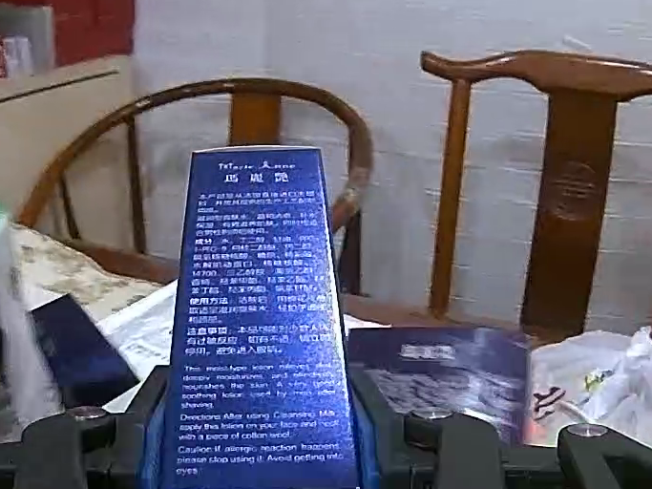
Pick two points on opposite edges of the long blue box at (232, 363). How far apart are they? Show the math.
True span ~ 2.9 cm
Opposite edges: (170, 363), (345, 363)
Span in pixels = 345 - 170 = 175 px
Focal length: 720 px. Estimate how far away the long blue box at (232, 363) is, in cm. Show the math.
Depth = focal length * true span / span in pixels = 720 * 2.9 / 175 = 11.9 cm
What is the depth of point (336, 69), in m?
1.50
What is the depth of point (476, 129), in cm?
137.4
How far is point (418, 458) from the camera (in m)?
0.09
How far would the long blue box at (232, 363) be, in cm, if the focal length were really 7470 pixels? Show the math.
Depth = focal length * true span / span in pixels = 7470 * 2.9 / 175 = 123.8 cm
